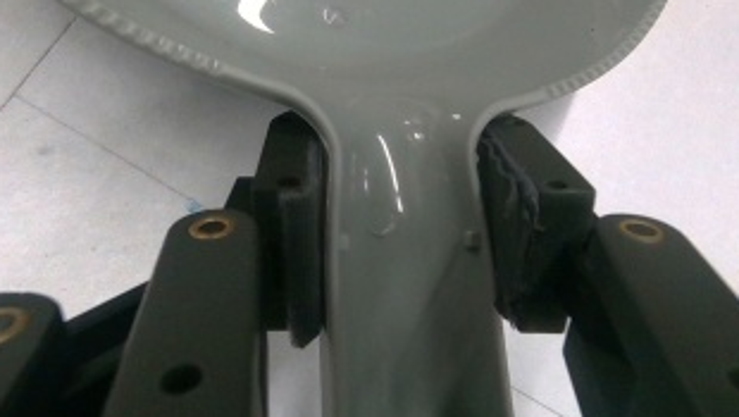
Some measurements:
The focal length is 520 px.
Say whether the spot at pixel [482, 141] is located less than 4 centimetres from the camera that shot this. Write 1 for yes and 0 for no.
0

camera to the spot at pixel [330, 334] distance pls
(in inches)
3.4 inches

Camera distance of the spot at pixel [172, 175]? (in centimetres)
11.3 centimetres

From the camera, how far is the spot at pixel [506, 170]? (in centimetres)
8.8 centimetres

